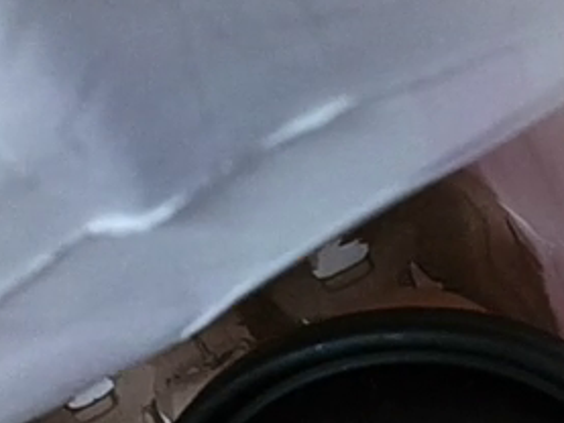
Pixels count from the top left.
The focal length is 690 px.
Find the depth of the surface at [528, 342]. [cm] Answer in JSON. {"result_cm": 8.3}
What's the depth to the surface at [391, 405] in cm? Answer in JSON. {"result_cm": 8.0}
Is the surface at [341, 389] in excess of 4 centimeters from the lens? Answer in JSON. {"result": true}
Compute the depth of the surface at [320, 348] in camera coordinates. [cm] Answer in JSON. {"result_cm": 8.8}
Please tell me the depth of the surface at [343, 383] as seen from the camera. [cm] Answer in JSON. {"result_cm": 8.6}
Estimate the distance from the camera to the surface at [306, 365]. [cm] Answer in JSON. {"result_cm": 8.9}
